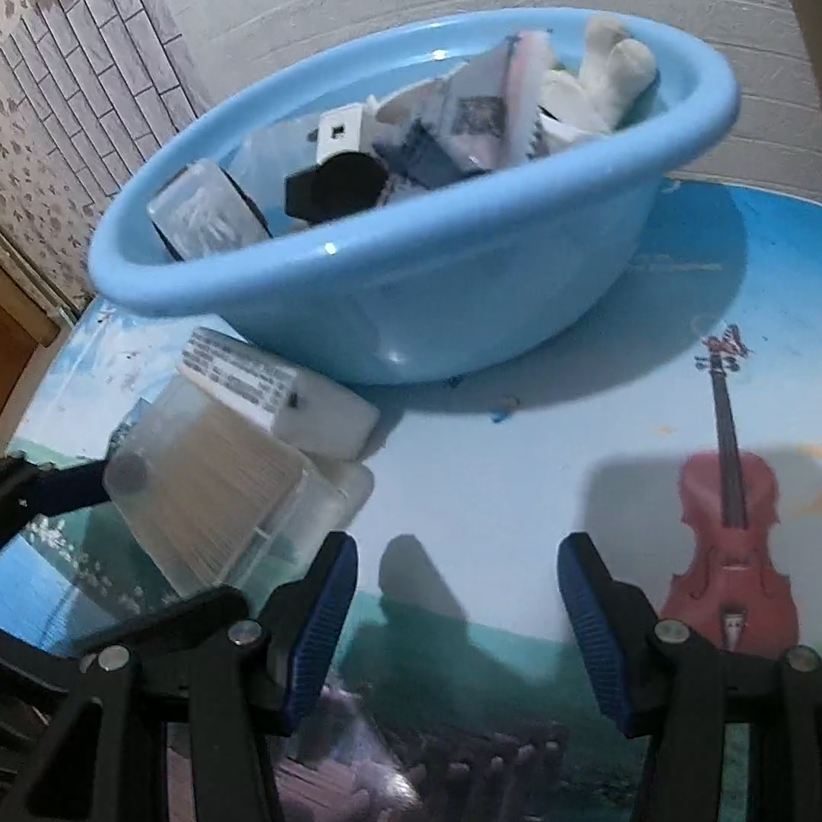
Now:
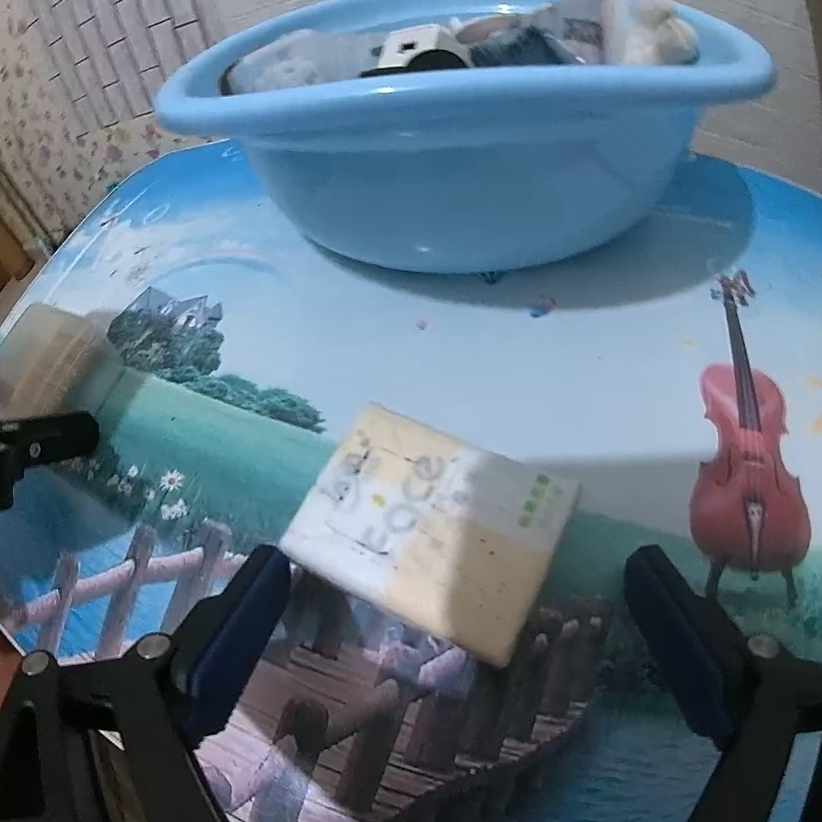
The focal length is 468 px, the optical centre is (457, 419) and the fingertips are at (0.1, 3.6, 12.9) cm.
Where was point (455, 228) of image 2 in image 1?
[403, 346]
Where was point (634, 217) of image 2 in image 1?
[607, 283]
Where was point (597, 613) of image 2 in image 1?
[552, 738]
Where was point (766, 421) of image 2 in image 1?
[754, 513]
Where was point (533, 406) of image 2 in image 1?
[494, 527]
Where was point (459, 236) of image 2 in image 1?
[409, 352]
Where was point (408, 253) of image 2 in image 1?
[364, 371]
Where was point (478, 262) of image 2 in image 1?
[436, 371]
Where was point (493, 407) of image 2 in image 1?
[454, 531]
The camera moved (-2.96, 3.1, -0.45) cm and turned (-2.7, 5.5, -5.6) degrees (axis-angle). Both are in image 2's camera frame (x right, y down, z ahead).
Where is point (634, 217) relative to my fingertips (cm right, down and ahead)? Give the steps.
Same point in image 1: (607, 283)
Lens distortion: too large to triangulate
Depth by eye ≈ 16.2 cm
Right of the camera ≈ 6.9 cm
Down from the camera ≈ -7.9 cm
From the fingertips = (right, down, depth) − fingertips = (6.9, -7.9, 16.2) − (0.1, 3.6, 12.9) = (6.8, -11.5, 3.3) cm
Between the fingers? no
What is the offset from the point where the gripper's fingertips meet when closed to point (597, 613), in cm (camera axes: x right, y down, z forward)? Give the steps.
Same point in image 1: (552, 738)
Lens distortion: significant, but it mostly cancels in the depth
With the camera's turn undone = (552, 738) rotated by (2.7, -5.5, 5.6) degrees = (475, 709)
Parallax in x = 475 − 597 = -122 px
Pixels from centre = 475 − 457 = 18 px
Depth = (focal length × move right − pixels from centre × move ahead) ÷ parallax = (468 × (-2.96) − 18 × (-0.45)) ÷ (-122) = (-1385.28 − (-8.1)) ÷ (-122) = -1377.18 ÷ (-122) = 11.3 cm
Right of the camera ≈ 3.7 cm
Down from the camera ≈ 5.2 cm
From the fingertips = (right, down, depth) − fingertips = (3.7, 5.2, 11.3) − (0.1, 3.6, 12.9) = (3.6, 1.6, -1.6) cm
Between the fingers? maybe
